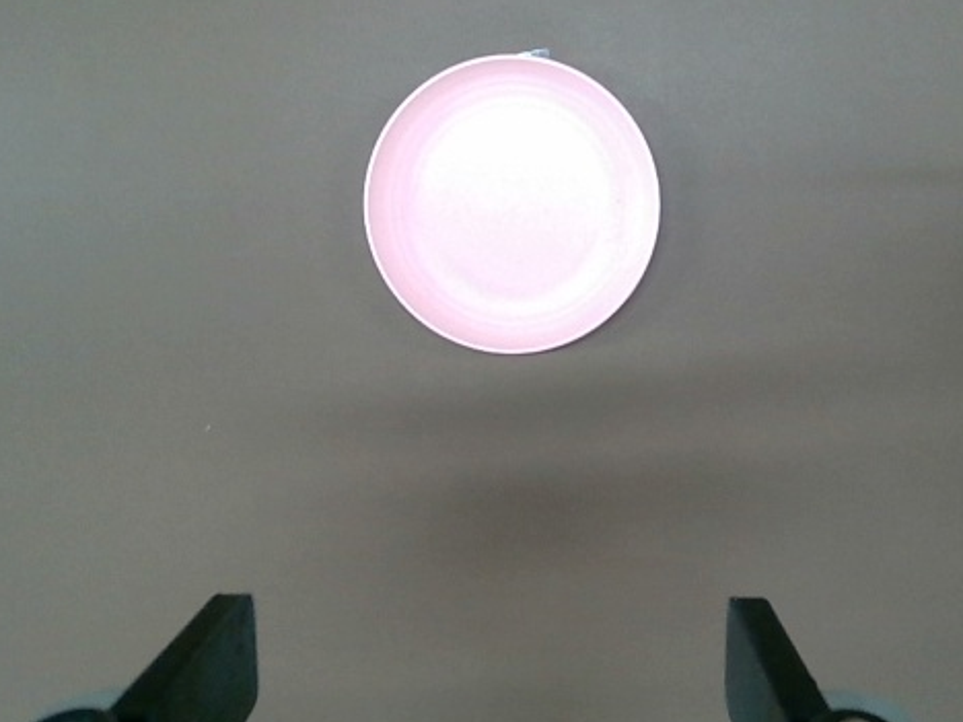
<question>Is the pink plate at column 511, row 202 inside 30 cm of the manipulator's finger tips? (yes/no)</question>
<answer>No.</answer>
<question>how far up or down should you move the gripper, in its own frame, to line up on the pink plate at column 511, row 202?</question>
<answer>Up: 10.4 cm.</answer>
